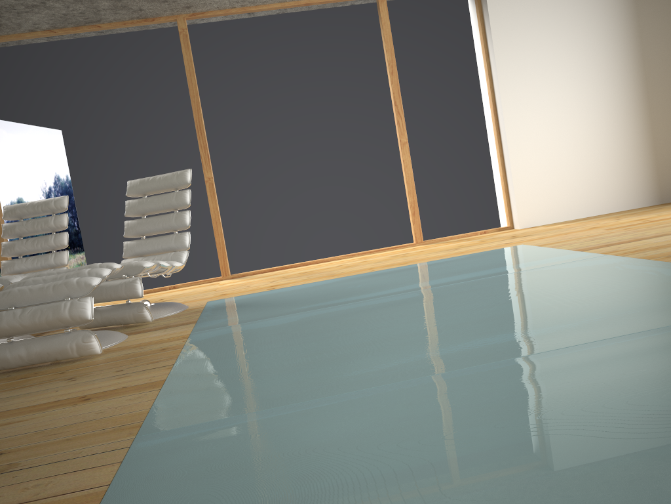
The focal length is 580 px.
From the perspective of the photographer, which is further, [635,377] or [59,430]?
[59,430]

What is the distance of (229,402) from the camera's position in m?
1.83

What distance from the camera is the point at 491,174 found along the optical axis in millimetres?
5748

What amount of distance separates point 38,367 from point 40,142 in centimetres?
299

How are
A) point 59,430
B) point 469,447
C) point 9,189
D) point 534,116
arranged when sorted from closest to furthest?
1. point 469,447
2. point 59,430
3. point 9,189
4. point 534,116

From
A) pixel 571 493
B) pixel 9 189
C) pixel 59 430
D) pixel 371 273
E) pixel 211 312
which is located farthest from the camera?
pixel 9 189

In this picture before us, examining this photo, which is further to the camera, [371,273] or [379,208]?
[379,208]

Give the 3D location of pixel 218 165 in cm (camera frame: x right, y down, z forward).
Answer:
(-108, -64, 539)

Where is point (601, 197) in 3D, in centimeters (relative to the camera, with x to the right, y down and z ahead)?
(264, -37, 576)

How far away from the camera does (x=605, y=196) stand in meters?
5.76

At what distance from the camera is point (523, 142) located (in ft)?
18.5

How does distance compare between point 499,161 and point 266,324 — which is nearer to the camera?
point 266,324

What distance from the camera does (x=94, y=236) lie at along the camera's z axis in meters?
5.26

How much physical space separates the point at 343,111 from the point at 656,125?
10.3 feet

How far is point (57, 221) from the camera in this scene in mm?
4738

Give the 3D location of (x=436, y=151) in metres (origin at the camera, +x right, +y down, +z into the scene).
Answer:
(0.98, -0.81, 5.66)

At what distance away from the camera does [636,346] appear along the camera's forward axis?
5.67 ft

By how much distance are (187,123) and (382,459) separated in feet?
15.0

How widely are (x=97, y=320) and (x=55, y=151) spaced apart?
7.38 feet

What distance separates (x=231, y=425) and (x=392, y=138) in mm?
4317

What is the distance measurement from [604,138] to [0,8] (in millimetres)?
5456

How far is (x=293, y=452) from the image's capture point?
4.53ft

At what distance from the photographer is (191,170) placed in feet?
14.0
